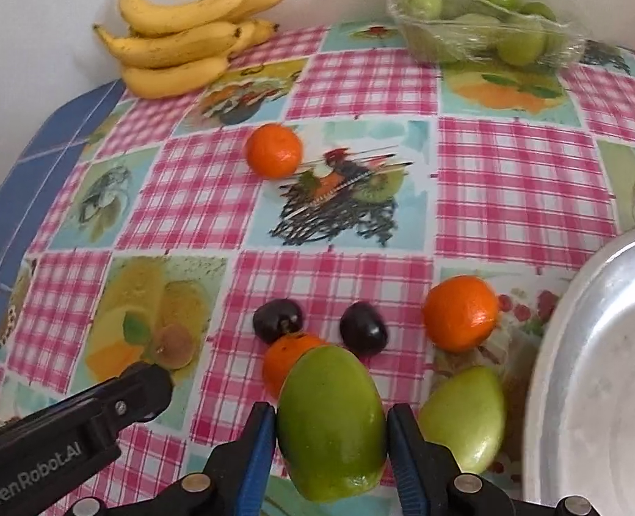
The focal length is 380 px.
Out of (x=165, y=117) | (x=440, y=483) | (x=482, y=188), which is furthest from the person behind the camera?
(x=165, y=117)

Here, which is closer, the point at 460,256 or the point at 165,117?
the point at 460,256

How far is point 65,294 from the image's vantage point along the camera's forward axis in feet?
0.912

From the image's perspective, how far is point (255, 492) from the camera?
0.080 m

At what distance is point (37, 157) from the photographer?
18.65 inches

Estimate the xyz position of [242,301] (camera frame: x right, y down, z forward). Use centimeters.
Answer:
(-4.6, 2.6, 22.4)

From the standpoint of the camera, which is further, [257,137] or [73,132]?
[73,132]

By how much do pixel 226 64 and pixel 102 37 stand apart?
168 mm

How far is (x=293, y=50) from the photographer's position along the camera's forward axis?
37.8 cm

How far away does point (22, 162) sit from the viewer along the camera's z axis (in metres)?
0.497

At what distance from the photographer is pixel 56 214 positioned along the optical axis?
35.1 cm

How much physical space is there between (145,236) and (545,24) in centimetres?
38.0

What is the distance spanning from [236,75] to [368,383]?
379 millimetres

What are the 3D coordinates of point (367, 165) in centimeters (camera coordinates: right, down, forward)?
(3.4, -6.5, 25.4)

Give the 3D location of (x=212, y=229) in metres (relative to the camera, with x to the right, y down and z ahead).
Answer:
(-0.075, -0.022, 0.261)

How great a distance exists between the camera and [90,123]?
0.452m

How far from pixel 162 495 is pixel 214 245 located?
0.200 metres

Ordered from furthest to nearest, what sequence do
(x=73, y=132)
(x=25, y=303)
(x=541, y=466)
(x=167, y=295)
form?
(x=73, y=132) > (x=25, y=303) > (x=167, y=295) > (x=541, y=466)

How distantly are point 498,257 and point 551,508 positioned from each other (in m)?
0.153

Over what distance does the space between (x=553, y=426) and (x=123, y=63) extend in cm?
54.7

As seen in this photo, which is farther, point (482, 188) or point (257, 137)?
point (257, 137)

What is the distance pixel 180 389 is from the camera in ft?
0.667

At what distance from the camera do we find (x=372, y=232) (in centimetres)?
22.4
